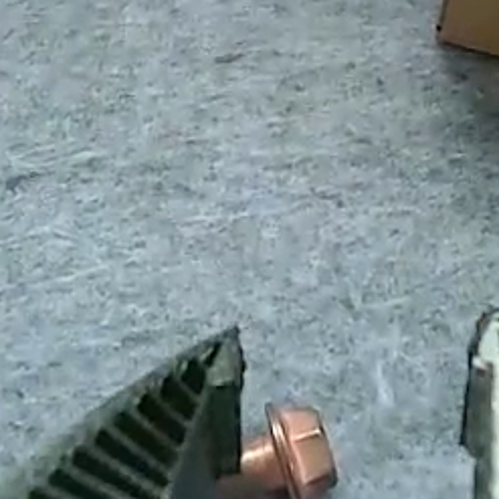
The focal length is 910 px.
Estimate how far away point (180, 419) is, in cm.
11.1
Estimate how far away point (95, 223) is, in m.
0.205
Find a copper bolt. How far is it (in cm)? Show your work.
Position in the image: (285, 463)
Endpoints: (276, 493), (286, 409)
Apparent size = √((286 − 276)² + (493 − 409)²) = 85 px
Real size ≈ 1.5 cm
Depth = focal length × real size / apparent size = 910 × 1.5 / 85 = 16.1 cm
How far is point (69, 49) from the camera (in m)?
0.229
